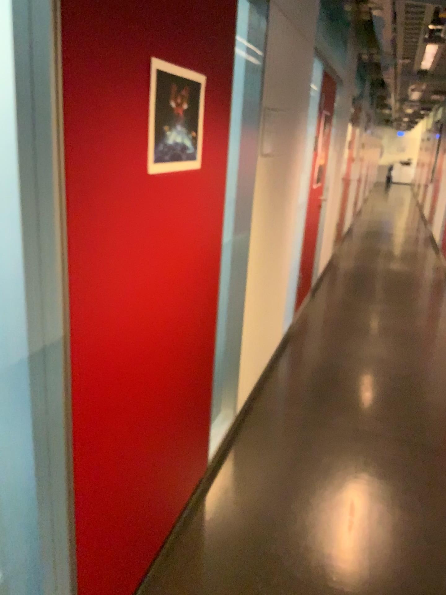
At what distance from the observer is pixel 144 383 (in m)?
1.54

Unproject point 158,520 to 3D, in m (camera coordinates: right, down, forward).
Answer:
(-0.24, 0.85, 1.86)

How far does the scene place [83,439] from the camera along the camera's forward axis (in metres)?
1.24

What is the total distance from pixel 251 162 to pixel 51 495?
5.60 feet

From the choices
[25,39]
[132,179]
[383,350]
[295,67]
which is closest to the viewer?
[25,39]

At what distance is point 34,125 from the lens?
0.96 m

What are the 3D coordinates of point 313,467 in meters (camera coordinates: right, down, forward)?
(0.46, 0.89, 2.54)

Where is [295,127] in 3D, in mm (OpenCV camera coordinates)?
(473, -1059, 3270)

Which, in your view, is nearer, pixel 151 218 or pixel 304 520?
pixel 151 218

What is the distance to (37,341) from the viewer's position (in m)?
1.09

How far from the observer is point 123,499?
1.53 m

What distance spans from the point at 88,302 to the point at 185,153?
65 cm

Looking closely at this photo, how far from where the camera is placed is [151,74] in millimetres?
1250

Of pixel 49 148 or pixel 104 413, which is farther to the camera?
pixel 104 413

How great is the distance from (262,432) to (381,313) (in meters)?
2.59

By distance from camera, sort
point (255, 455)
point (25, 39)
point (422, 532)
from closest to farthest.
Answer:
point (25, 39), point (422, 532), point (255, 455)

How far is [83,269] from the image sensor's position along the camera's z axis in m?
1.11

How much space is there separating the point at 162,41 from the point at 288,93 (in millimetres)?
1968

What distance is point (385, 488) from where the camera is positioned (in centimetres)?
242

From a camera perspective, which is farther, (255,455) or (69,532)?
(255,455)

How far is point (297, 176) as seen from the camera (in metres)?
3.47

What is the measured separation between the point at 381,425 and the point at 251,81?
2030 mm

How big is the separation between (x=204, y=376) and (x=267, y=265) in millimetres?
1023
